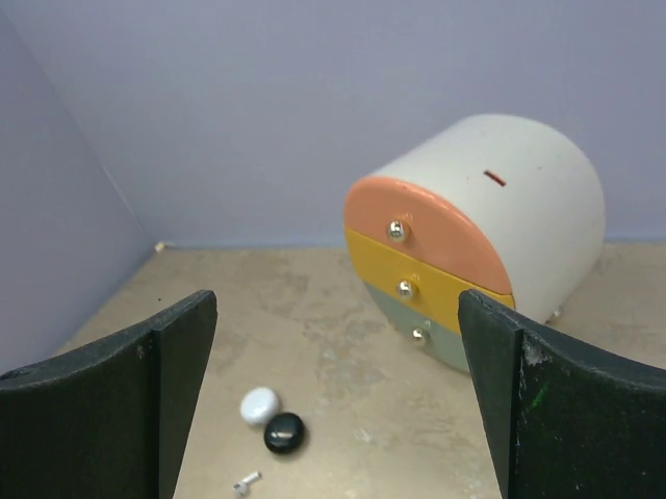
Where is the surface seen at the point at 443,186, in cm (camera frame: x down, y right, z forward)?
(-5.8, 8.9, 34.9)

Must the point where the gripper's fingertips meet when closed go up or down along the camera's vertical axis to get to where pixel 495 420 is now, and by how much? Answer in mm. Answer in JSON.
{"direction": "down", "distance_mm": 31}

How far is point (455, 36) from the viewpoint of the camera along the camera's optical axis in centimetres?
50.7

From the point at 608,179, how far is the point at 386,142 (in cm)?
31.3

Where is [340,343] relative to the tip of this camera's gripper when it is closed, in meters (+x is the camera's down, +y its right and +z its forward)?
(0.109, 0.002, 0.427)

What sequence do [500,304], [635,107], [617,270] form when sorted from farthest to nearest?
[617,270], [635,107], [500,304]

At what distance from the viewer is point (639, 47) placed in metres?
0.45

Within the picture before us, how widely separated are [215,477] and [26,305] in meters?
0.53

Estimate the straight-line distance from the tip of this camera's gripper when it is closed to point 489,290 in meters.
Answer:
0.23

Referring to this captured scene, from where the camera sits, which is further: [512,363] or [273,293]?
[273,293]

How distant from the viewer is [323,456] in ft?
1.49

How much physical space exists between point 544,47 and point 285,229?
529mm

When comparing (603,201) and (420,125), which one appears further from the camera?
(420,125)

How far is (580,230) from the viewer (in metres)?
0.38

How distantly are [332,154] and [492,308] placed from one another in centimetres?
58.8

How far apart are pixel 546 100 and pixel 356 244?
309 mm

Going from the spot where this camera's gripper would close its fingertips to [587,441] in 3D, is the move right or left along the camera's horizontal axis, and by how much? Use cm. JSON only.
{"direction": "right", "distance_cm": 4.6}

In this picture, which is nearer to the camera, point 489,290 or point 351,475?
point 489,290

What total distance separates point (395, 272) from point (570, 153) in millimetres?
208

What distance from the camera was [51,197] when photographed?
0.78 m

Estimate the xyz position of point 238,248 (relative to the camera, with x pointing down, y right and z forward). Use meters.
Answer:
(-0.013, -0.212, 0.858)

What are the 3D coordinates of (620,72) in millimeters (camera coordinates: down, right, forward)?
(-215, 329, 473)

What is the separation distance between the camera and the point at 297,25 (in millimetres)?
561

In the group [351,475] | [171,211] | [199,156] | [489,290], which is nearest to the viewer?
[489,290]

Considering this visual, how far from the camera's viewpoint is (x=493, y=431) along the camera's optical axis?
0.382 feet

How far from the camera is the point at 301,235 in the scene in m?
0.82

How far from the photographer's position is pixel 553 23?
0.47 m
